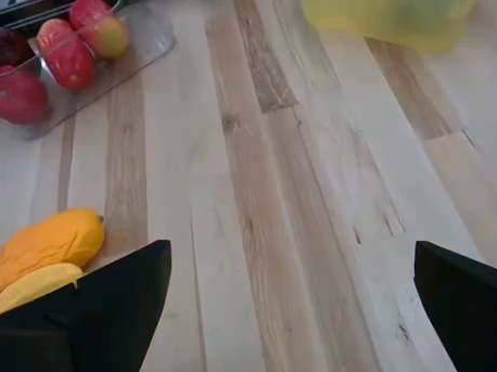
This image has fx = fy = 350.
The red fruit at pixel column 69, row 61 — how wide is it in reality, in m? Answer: 0.051 m
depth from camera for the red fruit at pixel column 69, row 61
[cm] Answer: 41.3 cm
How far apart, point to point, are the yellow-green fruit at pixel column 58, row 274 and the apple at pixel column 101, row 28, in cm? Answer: 30.5 cm
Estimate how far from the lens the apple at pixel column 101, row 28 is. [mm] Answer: 425 mm
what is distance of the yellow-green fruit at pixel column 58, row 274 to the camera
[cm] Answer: 27.8 cm
